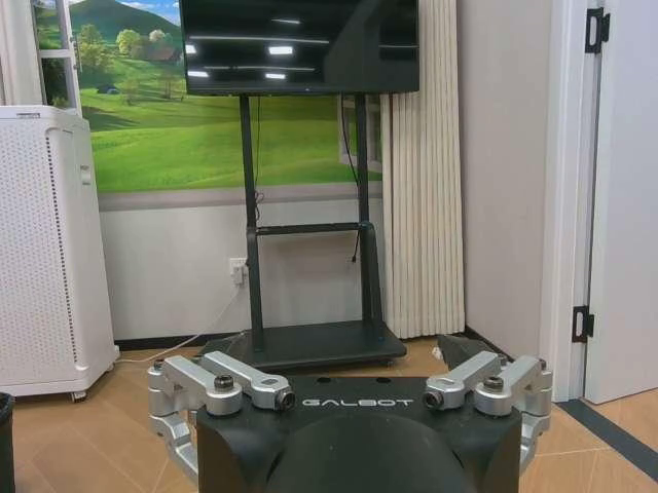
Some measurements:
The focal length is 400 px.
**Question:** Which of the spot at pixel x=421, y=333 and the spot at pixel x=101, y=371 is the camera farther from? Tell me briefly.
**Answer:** That would be the spot at pixel x=421, y=333.

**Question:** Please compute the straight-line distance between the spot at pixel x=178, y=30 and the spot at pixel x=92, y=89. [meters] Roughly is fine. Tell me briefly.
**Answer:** Best guess: 0.5 m.

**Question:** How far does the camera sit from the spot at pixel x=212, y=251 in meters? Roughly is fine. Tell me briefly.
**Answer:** Maybe 2.0 m.

